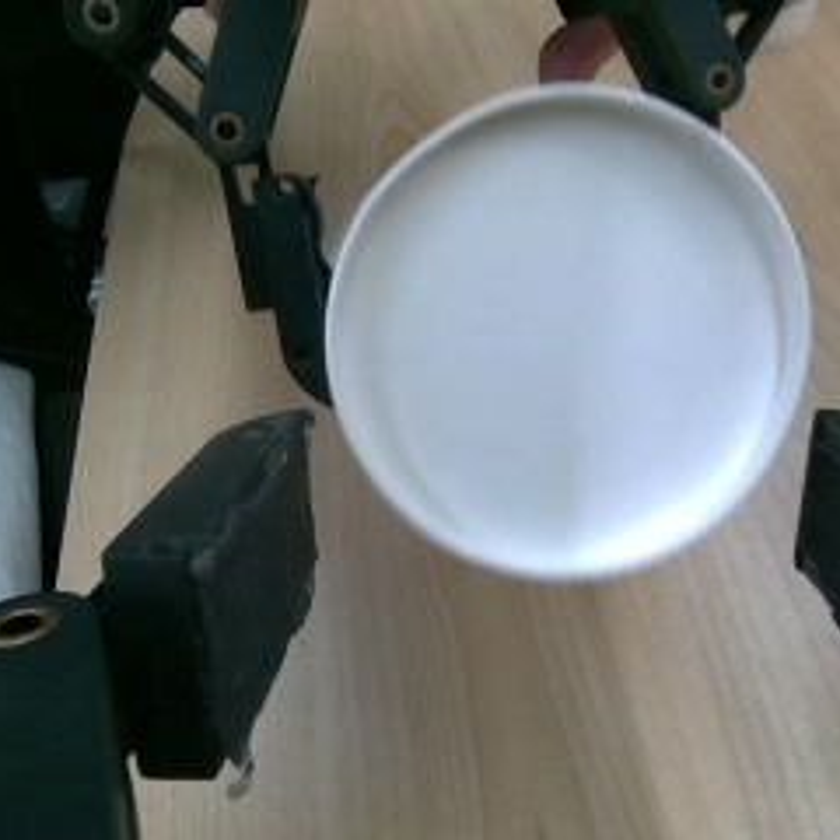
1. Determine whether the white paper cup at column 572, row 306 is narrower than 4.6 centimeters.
nope
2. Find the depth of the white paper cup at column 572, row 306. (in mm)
It's about 122 millimeters away.
